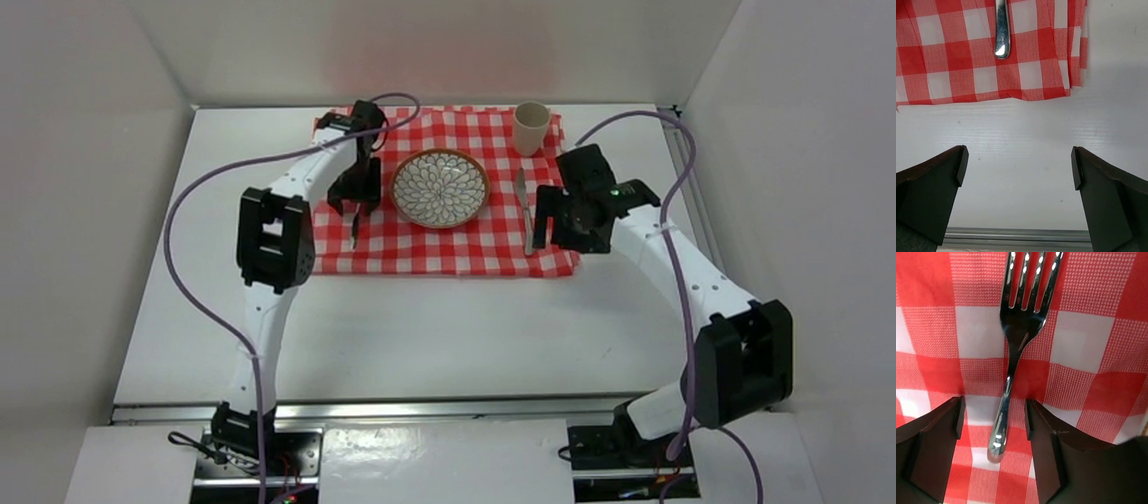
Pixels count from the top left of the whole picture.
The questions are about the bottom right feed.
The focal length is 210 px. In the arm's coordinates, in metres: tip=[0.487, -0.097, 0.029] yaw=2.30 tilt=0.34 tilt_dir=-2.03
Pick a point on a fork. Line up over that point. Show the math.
Fork: at (1018, 346)
Going straight down, the gripper lands at: (993, 403)
Error right in the picture ≈ 0.016 m
Error up in the picture ≈ 0.047 m
Picture right, in the arm's axes = (cos(yaw), sin(yaw)) = (cos(2.30), sin(2.30)) = (-0.666, 0.746)
Picture up, in the arm's axes = (-sin(yaw), cos(yaw)) = (-0.746, -0.666)
Move = error right × picture right + error up × picture up = 0.016 × (-0.666, 0.746) + 0.047 × (-0.746, -0.666) = (-0.046, -0.019) m
Goal = tip + move = (0.487, -0.097) + (-0.046, -0.019) = (0.441, -0.116) m
Length of the move = √((-0.046)² + (-0.019)²) = 0.050 m
Lined up before moving (within 0.02 m)? 0.050 ≥ 0.02, so no
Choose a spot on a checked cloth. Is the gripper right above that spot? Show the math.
Checked cloth: at (928, 331)
Going straight down, the gripper lands at: (993, 403)
Error right in the picture ≈ -0.038 m
Error up in the picture ≈ 0.052 m
Picture right, in the arm's axes = (cos(yaw), sin(yaw)) = (cos(2.30), sin(2.30)) = (-0.666, 0.746)
Picture up, in the arm's axes = (-sin(yaw), cos(yaw)) = (-0.746, -0.666)
Move = error right × picture right + error up × picture up = -0.038 × (-0.666, 0.746) + 0.052 × (-0.746, -0.666) = (-0.013, -0.063) m
Goal = tip + move = (0.487, -0.097) + (-0.013, -0.063) = (0.474, -0.160) m
Length of the move = √((-0.013)² + (-0.063)²) = 0.064 m
Lined up (within 0.02 m)? 0.064 ≥ 0.02, so no
